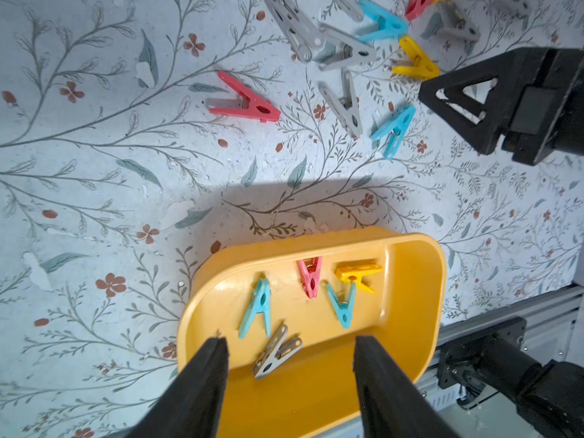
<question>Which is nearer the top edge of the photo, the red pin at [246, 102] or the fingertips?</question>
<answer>the red pin at [246, 102]</answer>
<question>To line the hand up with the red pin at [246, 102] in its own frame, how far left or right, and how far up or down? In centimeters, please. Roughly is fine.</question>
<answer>left 4 centimeters, up 6 centimeters</answer>
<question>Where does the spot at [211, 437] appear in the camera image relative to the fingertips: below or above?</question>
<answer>below</answer>
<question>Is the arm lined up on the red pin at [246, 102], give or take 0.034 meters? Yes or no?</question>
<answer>no</answer>
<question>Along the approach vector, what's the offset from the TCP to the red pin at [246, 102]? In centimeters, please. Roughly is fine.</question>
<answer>~16 centimeters</answer>
